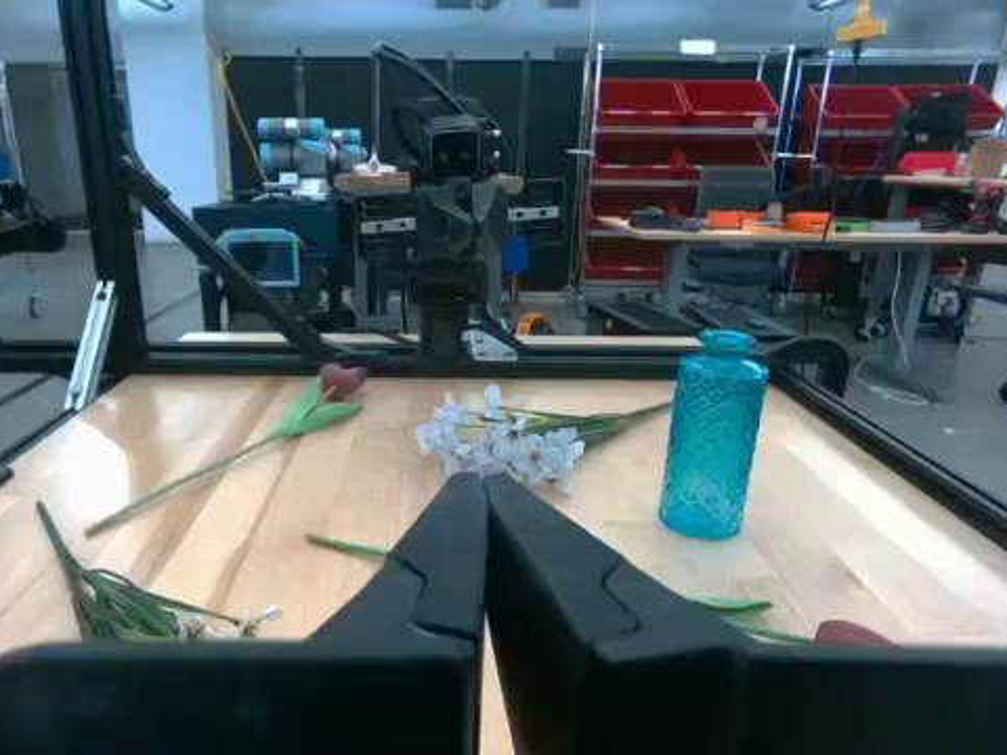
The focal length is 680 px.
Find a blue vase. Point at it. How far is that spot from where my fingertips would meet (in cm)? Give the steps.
Where the fingertips would meet: at (486, 495), depth: about 10.9 cm
Blue vase: at (722, 378), depth: about 41.7 cm
Forward = object depth - fingertip depth = 41.7 - 10.9 = 30.8 cm
Right of the fingertips: about 17.6 cm
Down from the fingertips: about -1.9 cm
Total distance = sqrt(forward^2 + right^2 + down^2) = sqrt(30.8^2 + 17.6^2 + (-1.9)^2) = 35.5 cm
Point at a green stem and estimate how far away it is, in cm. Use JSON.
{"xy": [150, 500], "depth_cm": 49.2}
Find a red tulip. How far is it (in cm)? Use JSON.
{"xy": [340, 378], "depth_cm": 68.0}
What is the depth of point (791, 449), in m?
0.575
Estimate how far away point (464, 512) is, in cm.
8.8
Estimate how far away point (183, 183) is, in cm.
506.9
